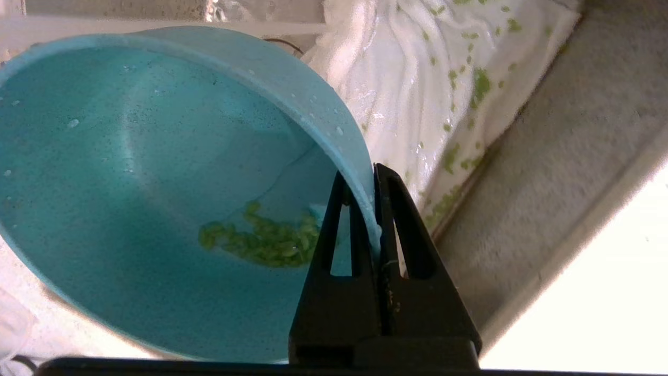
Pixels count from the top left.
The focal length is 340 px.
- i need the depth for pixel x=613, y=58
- 23.5 cm
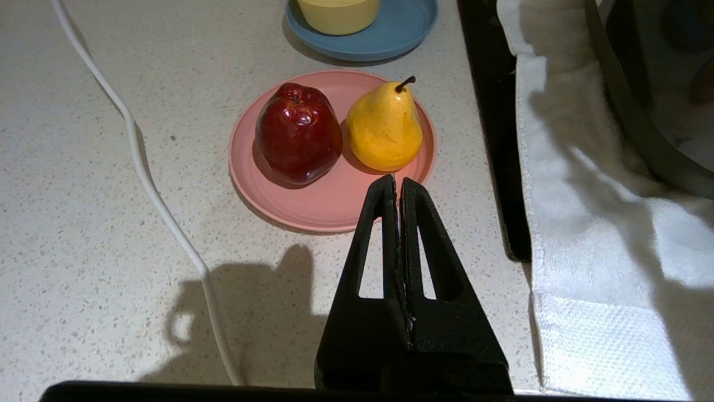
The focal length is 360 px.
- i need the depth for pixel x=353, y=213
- 32.2 cm
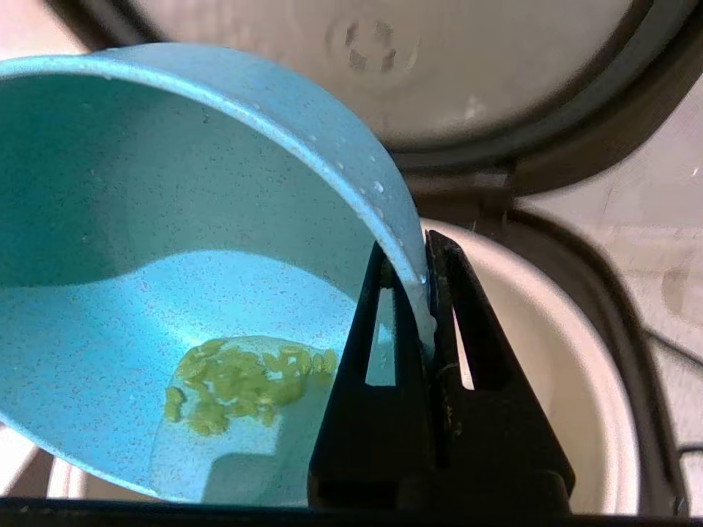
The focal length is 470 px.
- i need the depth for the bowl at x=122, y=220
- 15.6 cm
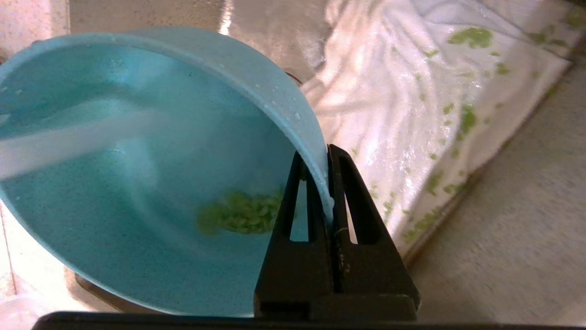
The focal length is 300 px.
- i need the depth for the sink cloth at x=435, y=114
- 34.4 cm
